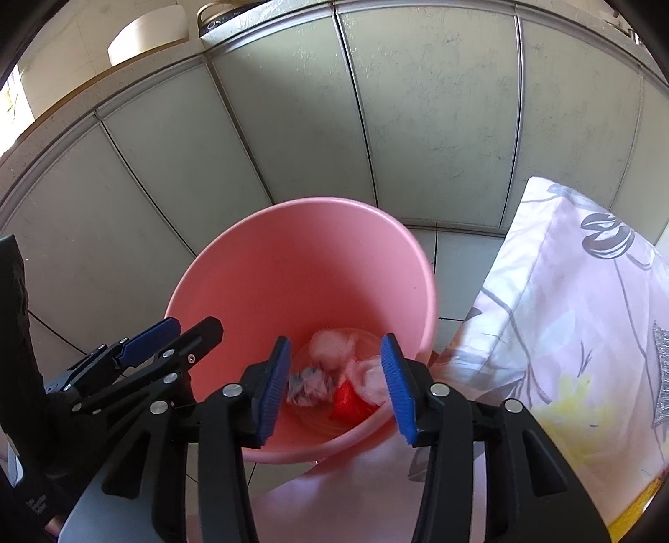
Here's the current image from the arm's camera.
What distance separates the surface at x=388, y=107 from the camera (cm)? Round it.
51

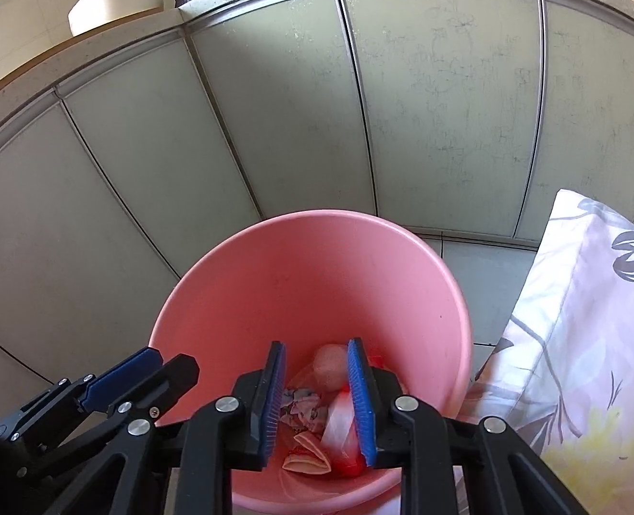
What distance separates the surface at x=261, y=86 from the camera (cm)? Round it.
62

